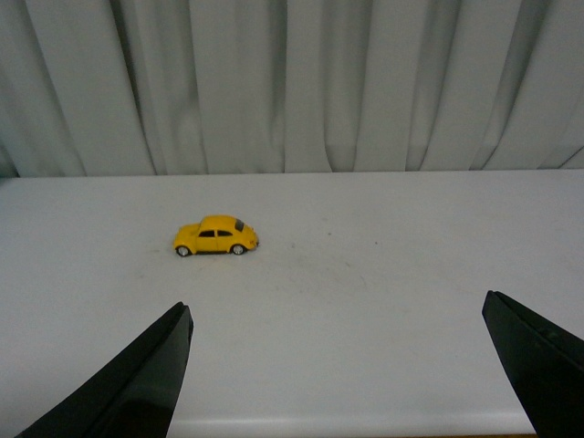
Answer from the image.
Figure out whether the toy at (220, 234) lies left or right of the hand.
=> Left, no doubt.
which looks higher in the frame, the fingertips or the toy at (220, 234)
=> The toy at (220, 234) is higher in the frame.
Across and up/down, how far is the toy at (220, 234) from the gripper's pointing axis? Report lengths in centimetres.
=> It's 10.6 centimeters to the left and 18.9 centimeters down.
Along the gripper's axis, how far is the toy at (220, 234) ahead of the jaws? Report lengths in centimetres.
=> 34.0 centimeters ahead.
